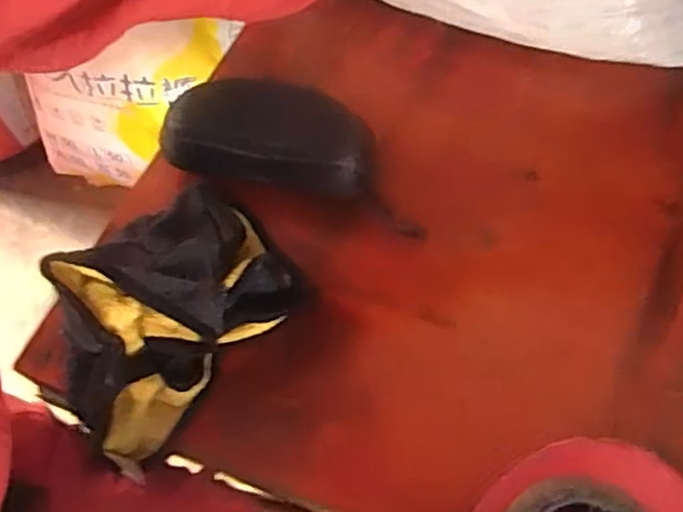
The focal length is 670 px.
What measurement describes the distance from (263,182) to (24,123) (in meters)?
0.728

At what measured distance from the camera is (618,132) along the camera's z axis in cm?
53.7

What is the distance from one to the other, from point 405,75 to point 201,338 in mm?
286

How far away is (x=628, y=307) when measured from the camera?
46.9 cm

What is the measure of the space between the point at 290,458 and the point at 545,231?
0.810 feet

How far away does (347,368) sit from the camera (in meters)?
0.460

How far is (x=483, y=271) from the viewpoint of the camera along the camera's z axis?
48.7cm

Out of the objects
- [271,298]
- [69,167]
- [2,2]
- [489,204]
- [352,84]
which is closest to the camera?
[2,2]

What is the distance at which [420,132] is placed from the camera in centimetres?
54.4

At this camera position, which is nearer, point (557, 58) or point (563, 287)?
point (563, 287)

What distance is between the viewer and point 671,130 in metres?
0.537

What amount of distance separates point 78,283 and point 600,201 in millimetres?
375

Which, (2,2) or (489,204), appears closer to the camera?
(2,2)

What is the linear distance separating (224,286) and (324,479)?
0.140 metres

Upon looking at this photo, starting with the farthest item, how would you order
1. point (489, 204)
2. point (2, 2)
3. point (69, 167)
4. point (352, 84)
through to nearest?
1. point (69, 167)
2. point (352, 84)
3. point (489, 204)
4. point (2, 2)

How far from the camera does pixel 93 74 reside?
32.42 inches

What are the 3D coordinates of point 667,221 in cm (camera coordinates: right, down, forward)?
(24.6, -2.6, 49.6)

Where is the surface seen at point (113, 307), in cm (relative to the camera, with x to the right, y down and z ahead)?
(-13.8, 3.1, 41.6)

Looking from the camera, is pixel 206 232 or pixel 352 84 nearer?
pixel 206 232

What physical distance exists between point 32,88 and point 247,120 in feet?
1.749

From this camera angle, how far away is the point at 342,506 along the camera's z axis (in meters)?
0.415

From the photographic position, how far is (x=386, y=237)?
0.489 metres

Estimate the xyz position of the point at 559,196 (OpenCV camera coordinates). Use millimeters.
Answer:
(169, -46, 511)
